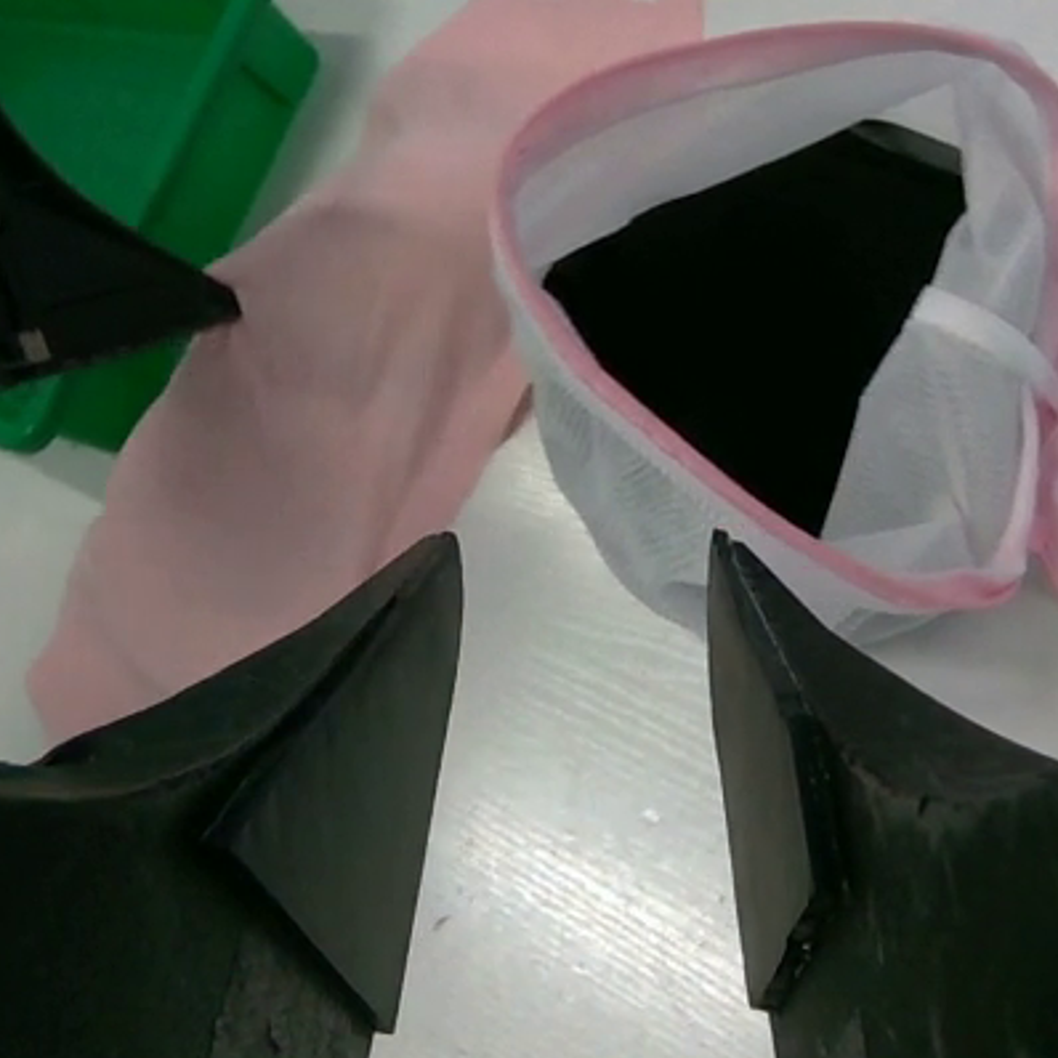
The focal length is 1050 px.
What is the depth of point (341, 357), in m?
0.448
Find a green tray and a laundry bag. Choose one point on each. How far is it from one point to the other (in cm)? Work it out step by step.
Green tray: at (150, 67), depth ≈ 56.7 cm
Laundry bag: at (918, 378), depth ≈ 27.6 cm
Gap in the image plane ≈ 38.2 cm
Depth gap = 56.7 − 27.6 = 29.1 cm
Distance = √(gap in the image plane² + depth gap²) = √(38.2² + 29.1²) = 48.0 cm
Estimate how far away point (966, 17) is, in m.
0.378
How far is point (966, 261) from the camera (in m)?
0.283
